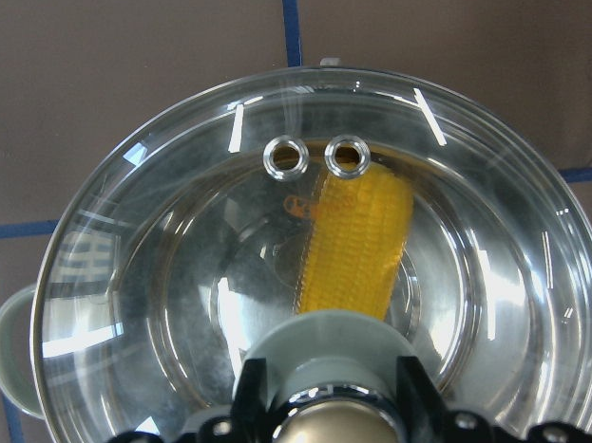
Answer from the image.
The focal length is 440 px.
Give a pixel on the lid, and its distance along the optical axis in centimetres. Write 'n/a' for anything that's not in the picture. (162, 229), 21.3 centimetres
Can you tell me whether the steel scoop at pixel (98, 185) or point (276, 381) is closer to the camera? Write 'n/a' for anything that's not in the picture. n/a
